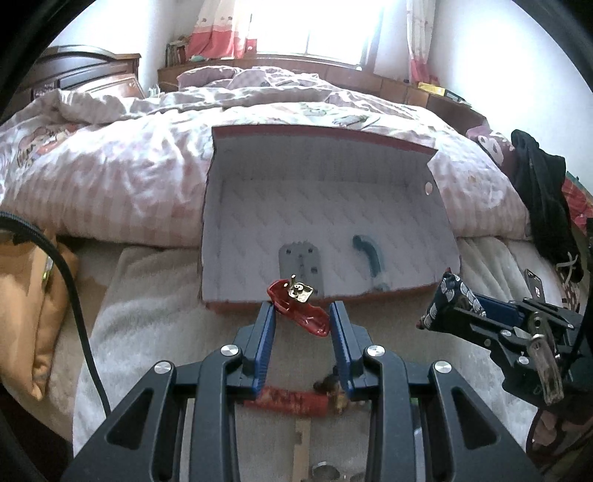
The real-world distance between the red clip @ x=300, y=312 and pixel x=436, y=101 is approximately 2578 mm.
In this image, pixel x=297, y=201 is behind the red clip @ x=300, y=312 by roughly 157 mm.
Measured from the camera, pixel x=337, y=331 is 95 mm away.
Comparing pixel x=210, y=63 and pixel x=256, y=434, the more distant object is pixel x=210, y=63.
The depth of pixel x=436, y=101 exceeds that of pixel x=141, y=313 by 1459 mm.
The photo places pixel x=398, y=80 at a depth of 2073 mm.
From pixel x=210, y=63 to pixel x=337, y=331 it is 2456 mm.
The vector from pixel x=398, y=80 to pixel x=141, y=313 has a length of 3201 mm.
